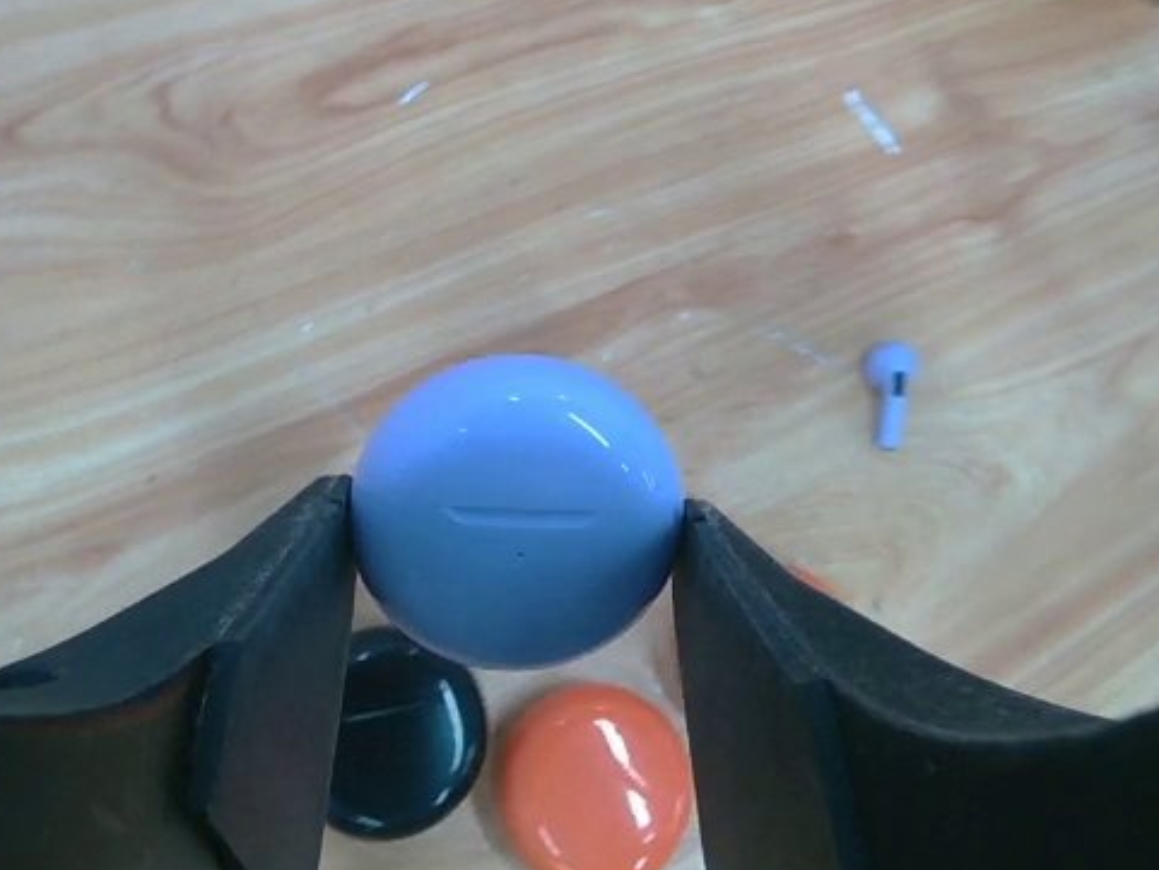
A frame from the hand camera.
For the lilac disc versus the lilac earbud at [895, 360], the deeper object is the lilac earbud.
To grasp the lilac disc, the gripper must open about 4.6 cm.
